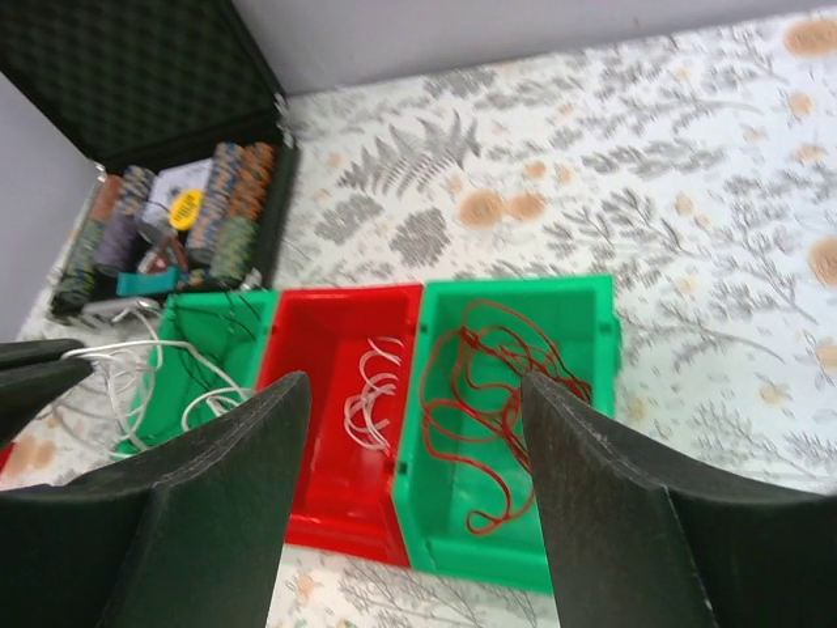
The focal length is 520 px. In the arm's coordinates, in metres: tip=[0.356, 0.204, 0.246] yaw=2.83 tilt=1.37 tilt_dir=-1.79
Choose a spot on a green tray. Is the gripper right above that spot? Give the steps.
Green tray: at (434, 491)
Where the gripper would land: (552, 497)
Gap right in the image ≈ -0.069 m
Gap up in the image ≈ 0.002 m
Image right, in the arm's axes = (cos(yaw), sin(yaw)) = (cos(2.83), sin(2.83)) = (-0.952, 0.307)
Image up, in the arm's axes = (-sin(yaw), cos(yaw)) = (-0.307, -0.952)
Move = gap right × image right + gap up × image up = -0.069 × (-0.952, 0.307) + 0.002 × (-0.307, -0.952) = (0.065, -0.023) m
Target = tip + move = (0.356, 0.204) + (0.065, -0.023) = (0.421, 0.181) m
Length of the move = √(0.065² + (-0.023)²) = 0.069 m
Lined up (within 0.02 m)? 0.069 ≥ 0.02, so no
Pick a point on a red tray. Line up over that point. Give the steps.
Red tray: at (327, 349)
Where the gripper would land: (552, 497)
Gap right in the image ≈ -0.170 m
Gap up in the image ≈ 0.125 m
Image right, in the arm's axes = (cos(yaw), sin(yaw)) = (cos(2.83), sin(2.83)) = (-0.952, 0.307)
Image up, in the arm's axes = (-sin(yaw), cos(yaw)) = (-0.307, -0.952)
Move = gap right × image right + gap up × image up = -0.170 × (-0.952, 0.307) + 0.125 × (-0.307, -0.952) = (0.123, -0.171) m
Target = tip + move = (0.356, 0.204) + (0.123, -0.171) = (0.479, 0.033) m
Length of the move = √(0.123² + (-0.171)²) = 0.211 m
Lined up before moving (within 0.02 m)? 0.211 ≥ 0.02, so no
